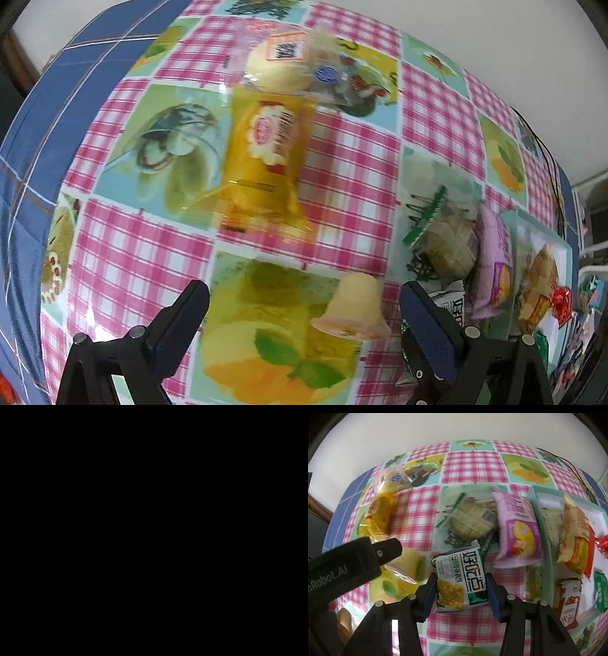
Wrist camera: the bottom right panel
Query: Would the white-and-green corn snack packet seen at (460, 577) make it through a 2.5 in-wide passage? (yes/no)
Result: yes
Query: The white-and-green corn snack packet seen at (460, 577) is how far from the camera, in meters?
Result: 0.107 m
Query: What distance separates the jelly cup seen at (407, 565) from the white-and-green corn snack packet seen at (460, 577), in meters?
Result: 0.062 m
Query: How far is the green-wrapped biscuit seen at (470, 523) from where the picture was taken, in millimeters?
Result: 133 mm
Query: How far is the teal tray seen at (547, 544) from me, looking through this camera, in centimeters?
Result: 10.6 cm
